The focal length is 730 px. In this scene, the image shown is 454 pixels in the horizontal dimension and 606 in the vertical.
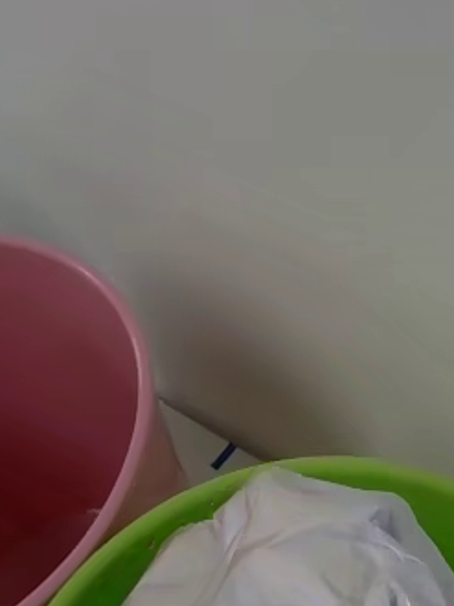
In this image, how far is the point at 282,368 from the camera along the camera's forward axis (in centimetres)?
37.6

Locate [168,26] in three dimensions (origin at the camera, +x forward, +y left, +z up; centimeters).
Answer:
(27.8, 2.0, 9.8)

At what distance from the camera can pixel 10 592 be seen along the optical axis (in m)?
0.393

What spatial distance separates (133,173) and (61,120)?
0.044 meters

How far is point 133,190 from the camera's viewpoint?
0.361 metres

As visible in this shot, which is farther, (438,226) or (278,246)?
(278,246)

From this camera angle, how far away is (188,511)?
0.641 ft

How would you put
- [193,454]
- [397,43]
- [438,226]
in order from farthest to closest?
[193,454] > [438,226] > [397,43]

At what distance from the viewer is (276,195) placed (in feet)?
0.971

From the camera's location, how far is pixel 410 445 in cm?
34.7

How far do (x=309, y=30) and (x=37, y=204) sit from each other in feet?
0.776

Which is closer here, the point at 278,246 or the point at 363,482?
the point at 363,482

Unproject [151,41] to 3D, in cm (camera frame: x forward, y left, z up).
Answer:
(28.9, 2.7, 9.7)

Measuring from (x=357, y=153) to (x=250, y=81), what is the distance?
0.047 meters

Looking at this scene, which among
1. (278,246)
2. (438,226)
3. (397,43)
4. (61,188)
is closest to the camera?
(397,43)

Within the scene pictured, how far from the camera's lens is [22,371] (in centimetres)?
32.8

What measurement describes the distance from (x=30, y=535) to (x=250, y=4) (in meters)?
0.302

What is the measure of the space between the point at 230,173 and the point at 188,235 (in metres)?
0.055

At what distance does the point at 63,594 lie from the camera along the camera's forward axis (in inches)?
7.21

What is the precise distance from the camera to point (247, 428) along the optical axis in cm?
44.6

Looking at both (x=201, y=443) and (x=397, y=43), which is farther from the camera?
(x=201, y=443)

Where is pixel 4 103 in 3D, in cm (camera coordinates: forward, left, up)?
(38.5, 10.9, 9.7)
